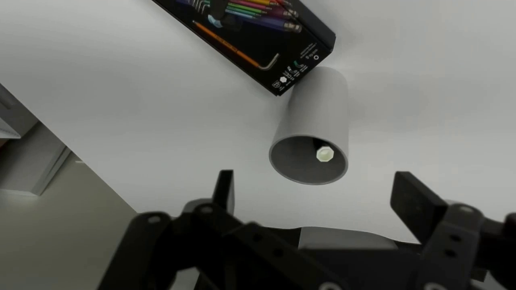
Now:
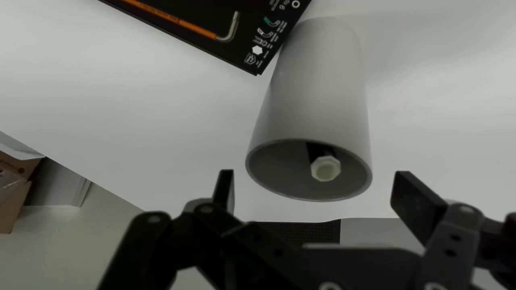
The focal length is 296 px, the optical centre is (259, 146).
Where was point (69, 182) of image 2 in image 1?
[33, 169]
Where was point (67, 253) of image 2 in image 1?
[17, 240]
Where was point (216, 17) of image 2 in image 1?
[263, 54]
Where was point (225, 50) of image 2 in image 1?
[260, 75]
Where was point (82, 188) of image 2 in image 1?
[47, 175]
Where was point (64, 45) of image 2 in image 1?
[132, 46]
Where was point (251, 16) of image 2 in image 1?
[285, 59]
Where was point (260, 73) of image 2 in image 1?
[280, 95]
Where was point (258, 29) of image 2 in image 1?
[288, 66]
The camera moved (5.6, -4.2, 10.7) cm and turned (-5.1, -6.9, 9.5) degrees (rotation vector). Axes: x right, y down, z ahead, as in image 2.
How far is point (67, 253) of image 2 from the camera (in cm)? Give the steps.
In image 1: (17, 240)
Lens distortion: small
With the camera's turn undone = (17, 240) rotated by (5.1, 6.9, -9.5) degrees = (91, 237)
Shift in x = 91 - 67 = 24 px
Pixels from centre = 91 - 259 = -168 px
Depth = (focal length * move right - pixels from centre * move ahead) / shift = (296 * 5.6 - (-168) * 10.7) / 24 = (1657.6 - (-1797.6)) / 24 = 3455.2 / 24 = 144.0 cm
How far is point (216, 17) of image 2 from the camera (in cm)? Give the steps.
In image 1: (263, 54)
Lens distortion: small
With the camera's turn undone = (263, 54) rotated by (5.1, 6.9, -9.5) degrees = (281, 21)
Shift in x = 281 - 216 = 65 px
Pixels from centre = 281 - 259 = 22 px
Depth = (focal length * move right - pixels from centre * move ahead) / shift = (296 * 5.6 - 22 * 10.7) / 65 = (1657.6 - 235.4) / 65 = 1422.2 / 65 = 21.9 cm
